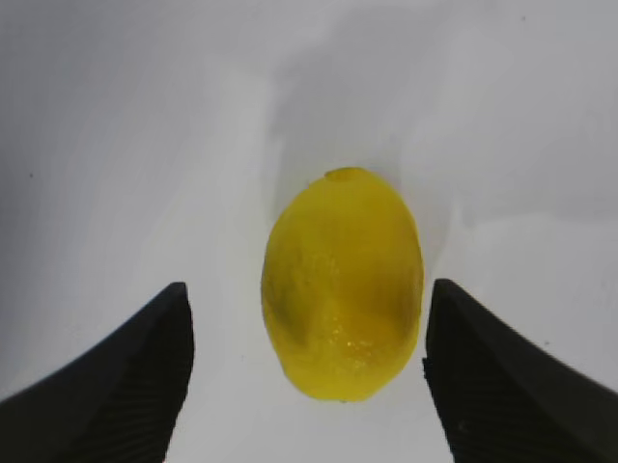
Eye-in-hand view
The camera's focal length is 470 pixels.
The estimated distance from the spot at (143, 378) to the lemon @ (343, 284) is 1.9 inches.
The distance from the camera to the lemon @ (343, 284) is 4.5 inches.
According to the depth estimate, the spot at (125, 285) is 6.8 inches from the camera.
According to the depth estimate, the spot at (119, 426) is 3.1 inches from the camera.
